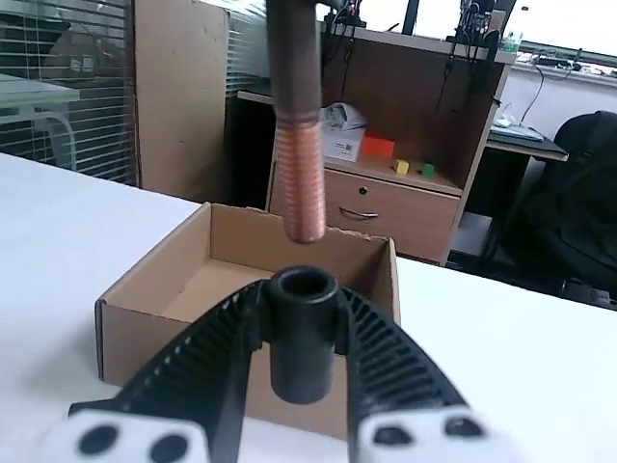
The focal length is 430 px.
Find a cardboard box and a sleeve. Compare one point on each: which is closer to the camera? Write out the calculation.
Cardboard box: pixel (146, 300), depth ≈ 25.2 cm
Sleeve: pixel (301, 338), depth ≈ 11.6 cm
Comparison: 11.6 < 25.2
Closer to the camera: sleeve
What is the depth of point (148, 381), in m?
0.09
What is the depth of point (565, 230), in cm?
133.2
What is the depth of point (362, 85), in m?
1.19
